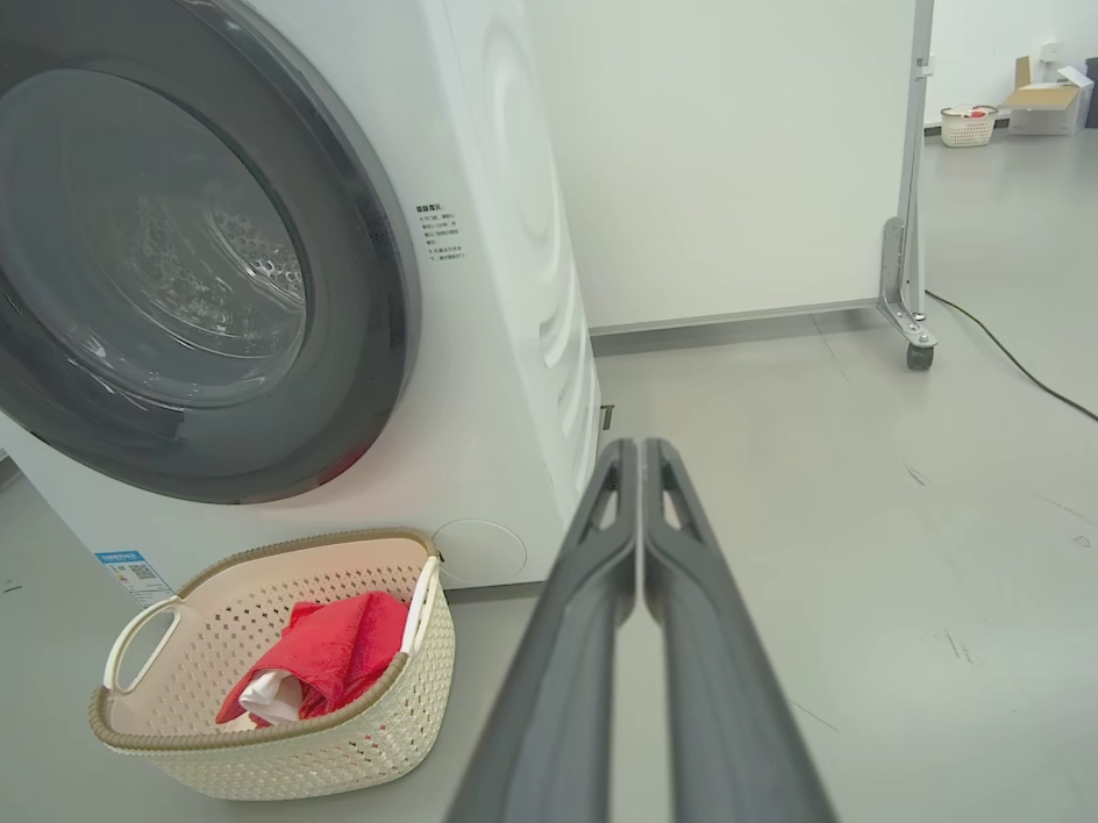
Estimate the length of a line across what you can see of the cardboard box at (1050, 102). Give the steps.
Physical size: about 34.9 cm
Edge pixels: (1012, 93), (1087, 111)
Apparent size = sqrt((1087 - 1012)^2 + (111 - 93)^2) = 77 px
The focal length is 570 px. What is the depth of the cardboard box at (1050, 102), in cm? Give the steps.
Distance = focal length * physical size / apparent size = 570 * 34.9 / 77 = 258.4 cm
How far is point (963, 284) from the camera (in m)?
1.252
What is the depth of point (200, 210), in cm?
45.4
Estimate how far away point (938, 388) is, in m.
0.918
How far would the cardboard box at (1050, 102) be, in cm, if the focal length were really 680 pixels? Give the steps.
Distance = focal length * physical size / apparent size = 680 * 34.9 / 77 = 308.2 cm
